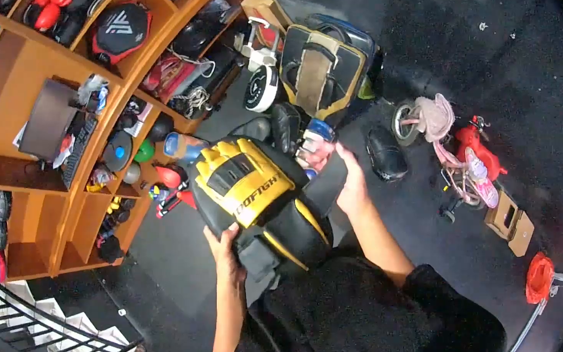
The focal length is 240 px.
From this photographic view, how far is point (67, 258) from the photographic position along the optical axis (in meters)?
1.078

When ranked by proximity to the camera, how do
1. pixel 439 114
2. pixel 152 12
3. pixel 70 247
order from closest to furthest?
pixel 439 114 < pixel 152 12 < pixel 70 247

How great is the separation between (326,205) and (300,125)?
3.345 feet

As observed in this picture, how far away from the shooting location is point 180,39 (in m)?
1.305

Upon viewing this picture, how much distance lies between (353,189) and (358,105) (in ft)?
4.261

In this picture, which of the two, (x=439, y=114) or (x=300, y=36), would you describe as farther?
(x=300, y=36)

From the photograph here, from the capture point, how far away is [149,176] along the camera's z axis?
1.605m

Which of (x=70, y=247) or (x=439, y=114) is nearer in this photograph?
(x=439, y=114)

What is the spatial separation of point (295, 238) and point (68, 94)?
4.559 feet

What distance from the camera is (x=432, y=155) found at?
1.241 m

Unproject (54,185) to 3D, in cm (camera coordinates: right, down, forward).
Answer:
(-132.4, 1.6, 92.0)

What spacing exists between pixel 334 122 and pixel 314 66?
0.393 meters

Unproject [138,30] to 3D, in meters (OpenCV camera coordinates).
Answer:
(-0.707, -0.800, 0.903)

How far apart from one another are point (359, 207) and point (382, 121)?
125.4cm

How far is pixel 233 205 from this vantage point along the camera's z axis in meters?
0.446

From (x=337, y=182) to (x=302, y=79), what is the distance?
1.030 metres

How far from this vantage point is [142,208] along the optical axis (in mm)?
1625

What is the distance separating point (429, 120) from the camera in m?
0.813

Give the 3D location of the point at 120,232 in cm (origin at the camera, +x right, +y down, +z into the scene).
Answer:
(-132.3, 45.1, 159.0)

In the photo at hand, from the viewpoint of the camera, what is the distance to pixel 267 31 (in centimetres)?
146.5

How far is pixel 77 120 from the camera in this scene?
93.6cm

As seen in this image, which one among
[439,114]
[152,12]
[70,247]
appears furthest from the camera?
[70,247]

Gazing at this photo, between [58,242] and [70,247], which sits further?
[70,247]
